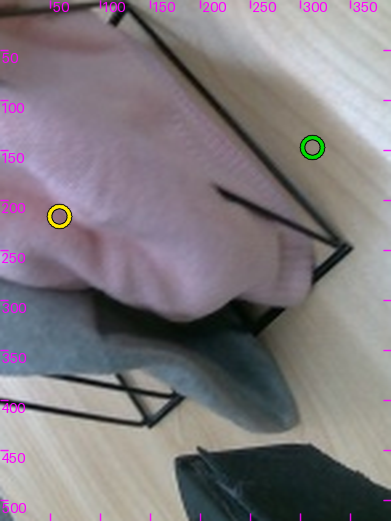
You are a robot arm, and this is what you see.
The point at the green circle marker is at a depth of 27.2 centimeters.
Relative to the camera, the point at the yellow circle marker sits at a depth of 17.8 centimeters.
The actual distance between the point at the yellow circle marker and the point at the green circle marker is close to 14.1 centimeters.
